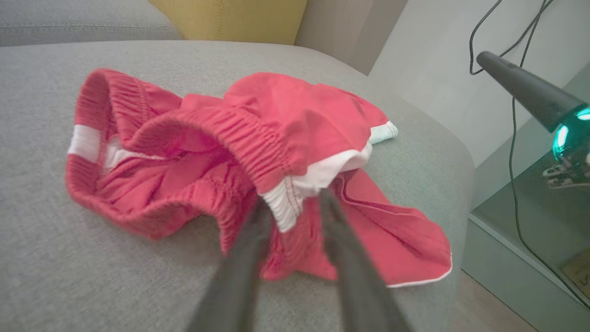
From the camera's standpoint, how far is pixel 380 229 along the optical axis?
0.168 metres

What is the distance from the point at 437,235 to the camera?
0.164 m

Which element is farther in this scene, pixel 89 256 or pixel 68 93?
pixel 68 93

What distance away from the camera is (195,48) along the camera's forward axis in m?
0.334

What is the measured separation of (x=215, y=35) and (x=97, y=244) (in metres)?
0.543

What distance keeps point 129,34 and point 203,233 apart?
1.603 feet

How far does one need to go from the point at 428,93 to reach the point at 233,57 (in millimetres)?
706

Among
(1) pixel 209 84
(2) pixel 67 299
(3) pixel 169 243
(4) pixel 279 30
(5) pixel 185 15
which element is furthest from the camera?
(4) pixel 279 30

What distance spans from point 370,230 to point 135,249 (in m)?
0.147

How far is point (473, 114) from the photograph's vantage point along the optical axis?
717 millimetres

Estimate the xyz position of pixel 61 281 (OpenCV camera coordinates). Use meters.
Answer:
(-0.104, 0.047, 0.095)

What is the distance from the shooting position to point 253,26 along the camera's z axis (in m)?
0.542

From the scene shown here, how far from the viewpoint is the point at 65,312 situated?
0.291 ft

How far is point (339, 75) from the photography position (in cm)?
47.3

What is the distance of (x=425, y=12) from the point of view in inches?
27.07

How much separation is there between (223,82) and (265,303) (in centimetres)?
25.4

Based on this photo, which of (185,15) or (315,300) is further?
(185,15)

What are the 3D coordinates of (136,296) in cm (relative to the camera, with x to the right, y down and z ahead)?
(-7.4, 5.6, 10.3)

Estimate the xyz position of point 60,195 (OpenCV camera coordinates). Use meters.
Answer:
(-0.127, 0.011, 0.117)

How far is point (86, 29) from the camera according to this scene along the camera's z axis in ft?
1.190

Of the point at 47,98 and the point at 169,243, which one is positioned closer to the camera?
the point at 169,243

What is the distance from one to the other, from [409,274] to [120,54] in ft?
1.181

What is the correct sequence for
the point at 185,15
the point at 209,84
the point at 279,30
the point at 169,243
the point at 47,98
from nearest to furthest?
the point at 169,243 < the point at 47,98 < the point at 209,84 < the point at 185,15 < the point at 279,30
